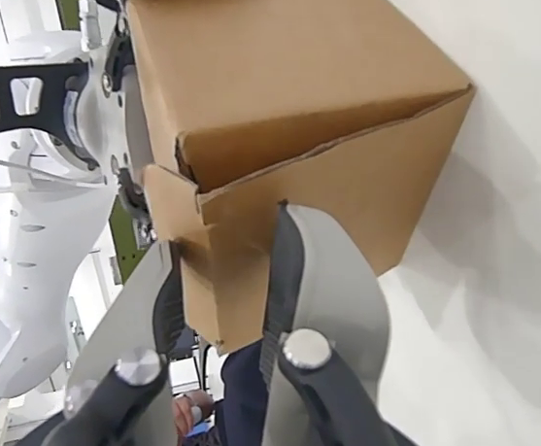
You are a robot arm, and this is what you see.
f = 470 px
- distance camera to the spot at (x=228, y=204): 10.7 centimeters
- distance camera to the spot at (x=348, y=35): 13.4 centimeters
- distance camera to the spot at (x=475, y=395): 14.4 centimeters
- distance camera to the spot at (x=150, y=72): 12.7 centimeters
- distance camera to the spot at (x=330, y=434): 7.1 centimeters
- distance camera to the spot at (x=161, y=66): 12.2 centimeters
